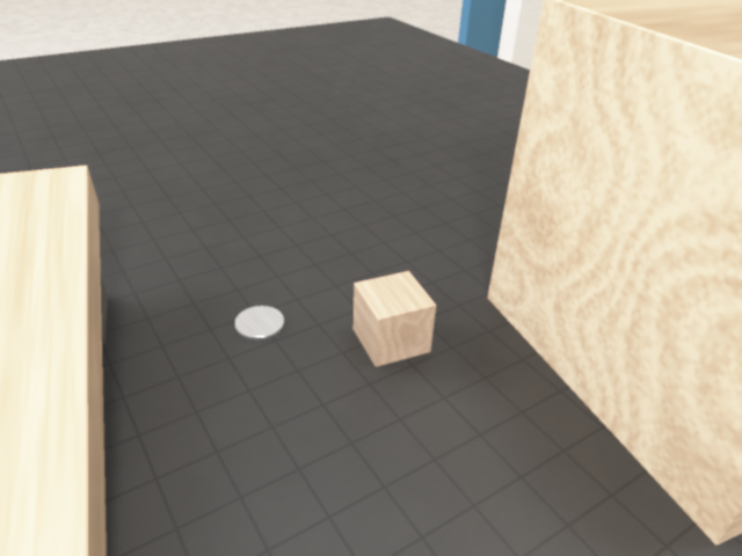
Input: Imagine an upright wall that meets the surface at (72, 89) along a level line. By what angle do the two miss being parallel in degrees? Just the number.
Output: 90
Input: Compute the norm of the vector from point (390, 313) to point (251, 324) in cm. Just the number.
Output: 7.5
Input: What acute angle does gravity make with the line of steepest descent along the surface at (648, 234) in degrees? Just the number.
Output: 0
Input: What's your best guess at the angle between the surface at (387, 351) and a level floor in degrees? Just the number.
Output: 90
